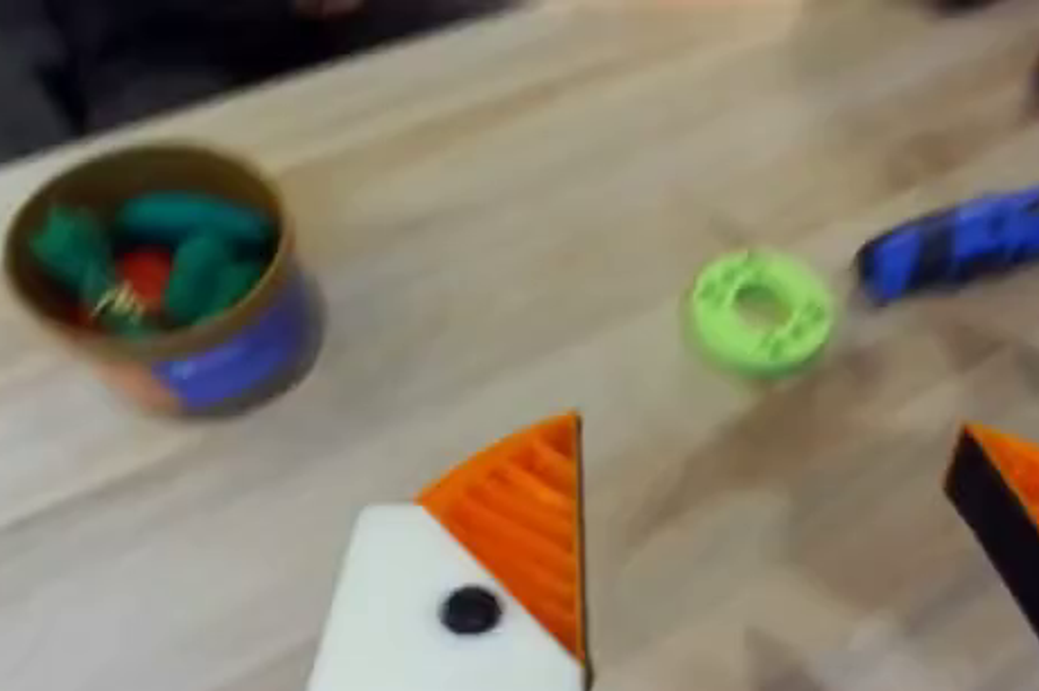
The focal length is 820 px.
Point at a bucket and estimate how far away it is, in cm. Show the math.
Position in the image: (211, 369)
Opposite edges: (113, 151), (206, 413)
Span in pixels = sqrt((206 - 113)^2 + (413 - 151)^2) = 278 px
Actual span: about 15.0 cm
Depth = focal length * actual span / span in pixels = 820 * 15.0 / 278 = 44.2 cm
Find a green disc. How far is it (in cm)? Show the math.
Position in the image: (762, 308)
Opposite edges: (697, 280), (822, 342)
Span in pixels = sqrt((822 - 697)^2 + (342 - 280)^2) = 140 px
Actual span: about 8.6 cm
Depth = focal length * actual span / span in pixels = 820 * 8.6 / 140 = 50.4 cm
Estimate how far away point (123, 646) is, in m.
0.413
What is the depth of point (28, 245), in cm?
41.7
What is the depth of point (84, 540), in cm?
43.7
